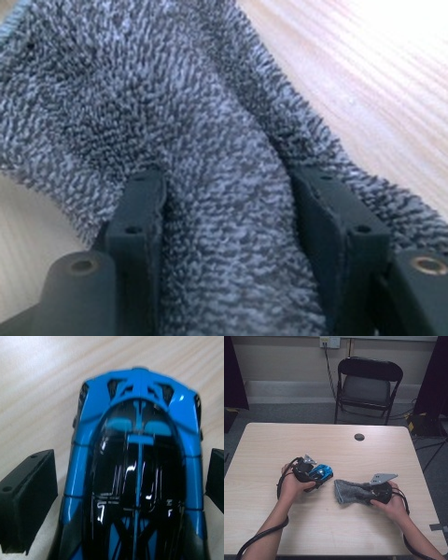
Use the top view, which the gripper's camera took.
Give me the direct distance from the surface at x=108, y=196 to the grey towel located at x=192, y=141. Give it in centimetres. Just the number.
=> 2.6
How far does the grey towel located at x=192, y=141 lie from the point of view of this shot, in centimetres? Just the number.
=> 10.5
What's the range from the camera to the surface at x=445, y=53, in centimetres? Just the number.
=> 16.3
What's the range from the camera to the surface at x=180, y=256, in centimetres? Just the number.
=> 8.9
